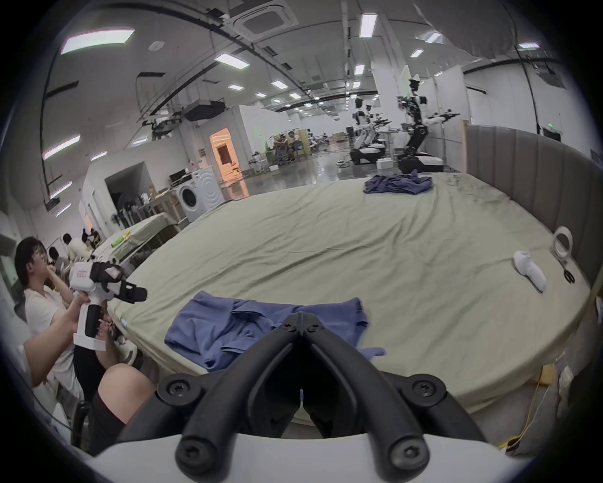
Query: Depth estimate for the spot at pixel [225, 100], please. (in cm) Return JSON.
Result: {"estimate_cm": 568.5}
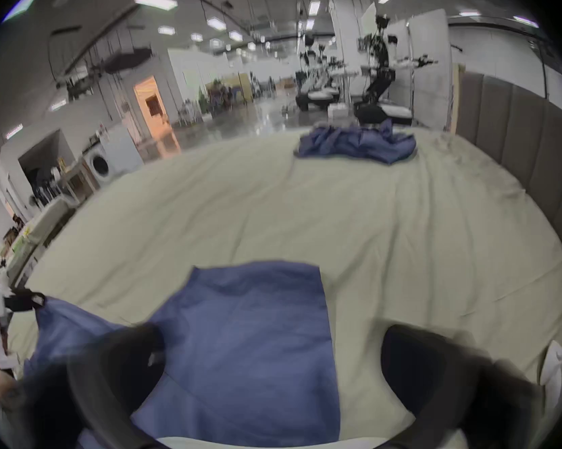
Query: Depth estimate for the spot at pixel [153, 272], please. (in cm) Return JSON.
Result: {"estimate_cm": 26.1}
